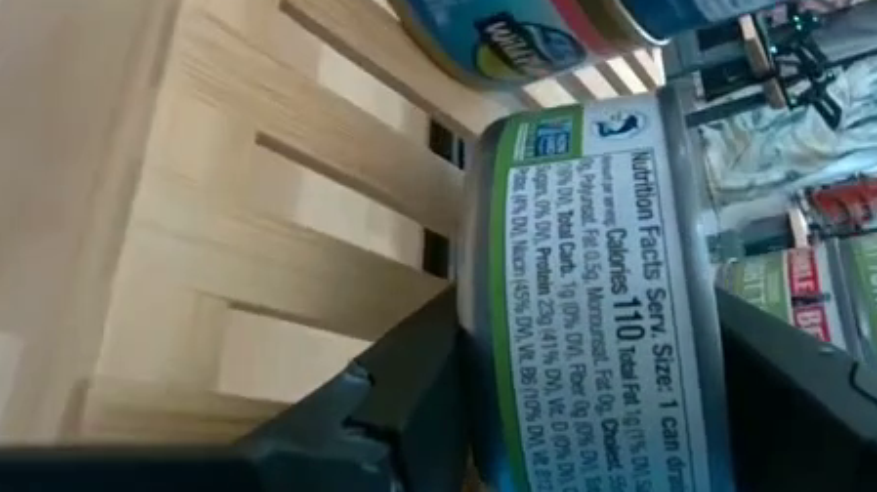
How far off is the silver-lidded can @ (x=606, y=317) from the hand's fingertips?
1.2 inches.
